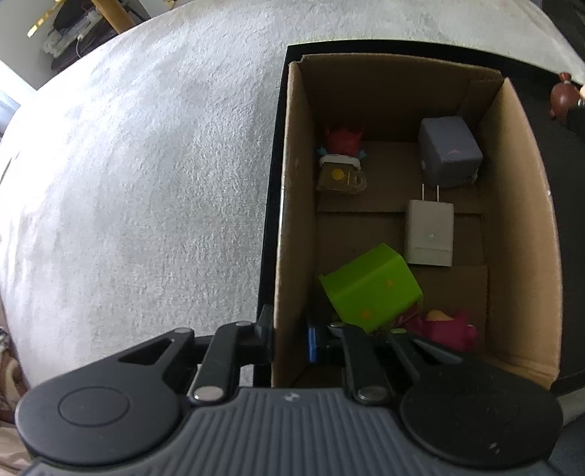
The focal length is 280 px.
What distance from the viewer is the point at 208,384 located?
6.1 cm

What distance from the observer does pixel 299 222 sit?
5.75 inches

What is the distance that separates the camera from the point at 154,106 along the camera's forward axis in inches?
12.49

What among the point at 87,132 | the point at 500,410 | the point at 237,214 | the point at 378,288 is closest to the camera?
the point at 500,410

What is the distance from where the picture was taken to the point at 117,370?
5.9 cm

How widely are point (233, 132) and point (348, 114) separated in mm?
124

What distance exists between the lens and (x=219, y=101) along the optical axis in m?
0.284

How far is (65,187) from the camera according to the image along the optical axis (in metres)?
0.326

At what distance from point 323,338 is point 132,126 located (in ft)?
1.208

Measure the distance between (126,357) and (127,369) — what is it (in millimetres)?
11

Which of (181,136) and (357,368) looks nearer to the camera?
(357,368)

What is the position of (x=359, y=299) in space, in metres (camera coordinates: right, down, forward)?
(0.034, 0.031, 0.139)

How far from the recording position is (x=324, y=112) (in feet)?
0.619

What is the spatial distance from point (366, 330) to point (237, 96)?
0.887 feet

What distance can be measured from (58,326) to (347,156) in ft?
1.298

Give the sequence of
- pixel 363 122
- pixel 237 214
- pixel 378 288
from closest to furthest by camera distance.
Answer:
pixel 378 288
pixel 363 122
pixel 237 214

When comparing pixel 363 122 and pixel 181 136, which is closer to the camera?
pixel 363 122

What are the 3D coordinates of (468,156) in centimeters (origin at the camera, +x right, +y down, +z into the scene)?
(11.8, -5.5, 15.5)

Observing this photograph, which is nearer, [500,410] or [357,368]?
[500,410]

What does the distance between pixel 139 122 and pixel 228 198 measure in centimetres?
20.6

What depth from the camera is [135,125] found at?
1.029ft

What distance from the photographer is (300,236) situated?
0.485ft

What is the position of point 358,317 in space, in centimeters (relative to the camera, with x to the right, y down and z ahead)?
(3.4, 4.1, 13.7)
